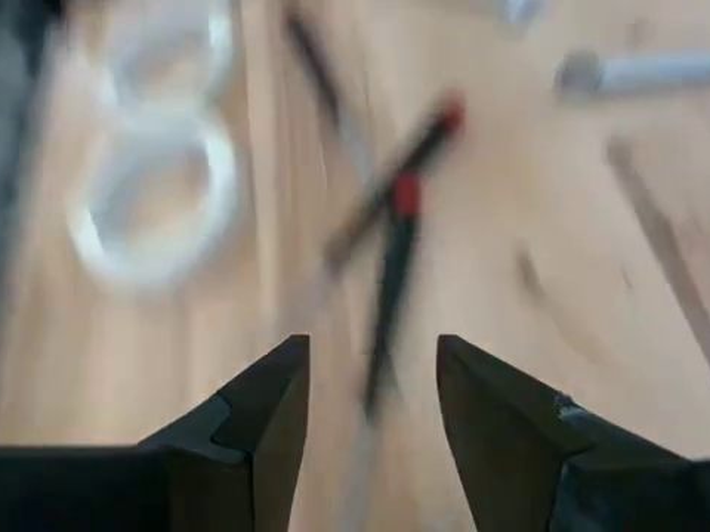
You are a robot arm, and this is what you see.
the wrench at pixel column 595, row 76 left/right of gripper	right
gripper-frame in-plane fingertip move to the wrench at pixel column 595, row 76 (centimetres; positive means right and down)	(12.4, -6.3)
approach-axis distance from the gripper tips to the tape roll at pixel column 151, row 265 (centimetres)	15.0
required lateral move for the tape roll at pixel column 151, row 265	left
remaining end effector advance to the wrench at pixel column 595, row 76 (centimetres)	16.4
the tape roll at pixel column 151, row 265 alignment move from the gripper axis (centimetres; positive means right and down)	(-10.8, 3.5)
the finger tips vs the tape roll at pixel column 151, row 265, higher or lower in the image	lower
